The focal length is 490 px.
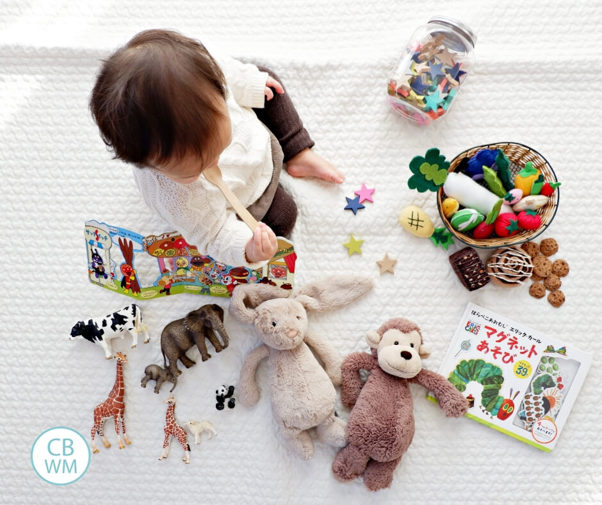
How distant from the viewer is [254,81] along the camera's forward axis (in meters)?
0.89

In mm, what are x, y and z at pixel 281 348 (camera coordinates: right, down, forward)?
(-37, 179, 915)

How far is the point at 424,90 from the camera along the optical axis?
0.98 meters

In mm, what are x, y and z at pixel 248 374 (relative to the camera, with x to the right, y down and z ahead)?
(-104, 240, 962)

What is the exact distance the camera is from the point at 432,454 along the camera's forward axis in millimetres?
990

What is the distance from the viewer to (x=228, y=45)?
1060mm

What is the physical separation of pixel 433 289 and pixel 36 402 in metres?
0.85

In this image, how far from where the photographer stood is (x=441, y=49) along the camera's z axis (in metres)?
0.99

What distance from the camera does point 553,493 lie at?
991mm

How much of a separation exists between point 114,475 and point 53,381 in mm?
229

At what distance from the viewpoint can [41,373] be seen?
1.00 metres

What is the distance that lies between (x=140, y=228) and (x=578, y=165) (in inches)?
36.6

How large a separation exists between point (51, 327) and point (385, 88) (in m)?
0.86

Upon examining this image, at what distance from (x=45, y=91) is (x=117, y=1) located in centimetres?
25

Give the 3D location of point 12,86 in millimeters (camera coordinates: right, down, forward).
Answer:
(-619, -355, 1048)

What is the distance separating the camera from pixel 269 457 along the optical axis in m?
0.98

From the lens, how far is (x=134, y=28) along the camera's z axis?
107 centimetres

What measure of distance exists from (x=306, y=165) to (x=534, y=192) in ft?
1.48
